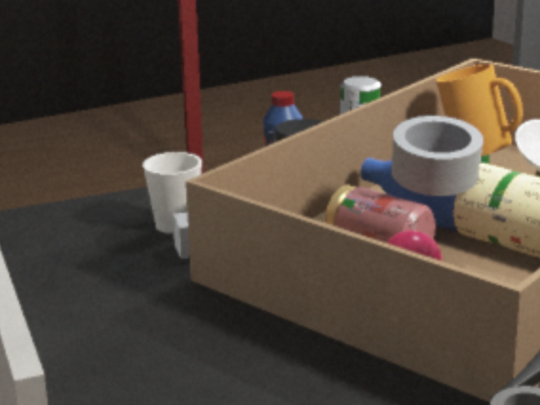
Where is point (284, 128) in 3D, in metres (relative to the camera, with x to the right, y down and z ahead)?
(0.019, -0.096, 1.347)

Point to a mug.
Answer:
[480, 103]

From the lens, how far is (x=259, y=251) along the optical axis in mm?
1088

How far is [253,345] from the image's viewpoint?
1.05 m

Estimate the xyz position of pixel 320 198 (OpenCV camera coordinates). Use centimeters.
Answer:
(6.4, -0.5, 131.9)

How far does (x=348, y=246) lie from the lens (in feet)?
3.29

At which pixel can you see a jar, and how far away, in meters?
(377, 213), 1.182 meters

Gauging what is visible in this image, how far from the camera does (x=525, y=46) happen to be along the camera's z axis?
109.00 inches

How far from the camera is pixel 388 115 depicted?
4.569ft

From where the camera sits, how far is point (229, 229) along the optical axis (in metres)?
1.11

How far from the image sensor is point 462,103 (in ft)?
4.45

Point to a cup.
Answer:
[170, 185]

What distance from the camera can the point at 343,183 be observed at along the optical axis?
1.35m
